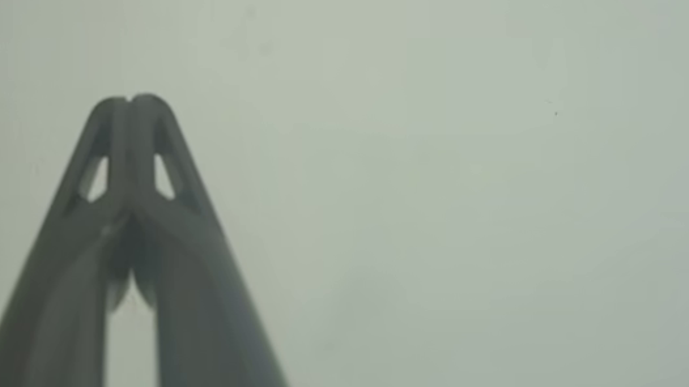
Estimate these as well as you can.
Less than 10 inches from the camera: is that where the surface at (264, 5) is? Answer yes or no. no
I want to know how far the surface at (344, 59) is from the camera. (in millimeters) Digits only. 724
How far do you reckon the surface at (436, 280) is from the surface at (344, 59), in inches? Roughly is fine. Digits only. 17
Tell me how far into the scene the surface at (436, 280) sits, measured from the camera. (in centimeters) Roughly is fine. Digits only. 103
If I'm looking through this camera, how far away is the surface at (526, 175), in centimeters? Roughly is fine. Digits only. 91
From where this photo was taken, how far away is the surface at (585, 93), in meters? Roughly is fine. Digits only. 0.84
